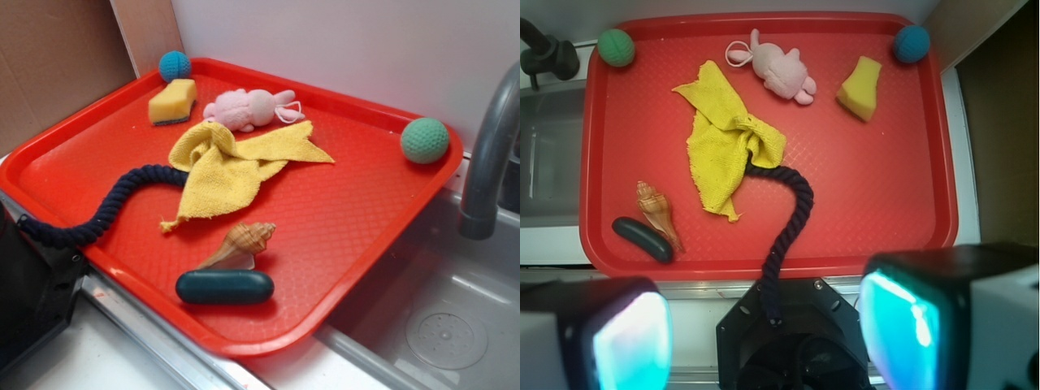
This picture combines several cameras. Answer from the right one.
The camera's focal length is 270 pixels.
What's the straight distance from the spot at pixel <602, 242> over to the tray located at <886, 204> in centimeters? Digits only.
32.1
Estimate how far from the lens the spot at pixel <860, 154> is. [centimeters] Digits only.
30.0
Can you estimate how far the sponge located at <861, 88> is from the spot at pixel <860, 154> in centimeters? Digits only.
7.2
What's the spatial distance between the spot at pixel <663, 158> and the spot at pixel <539, 153> in centimeters? Digits only.
17.5
What's the distance from my viewpoint to the sponge located at <861, 88> in centimeters? Digits only.
29.2
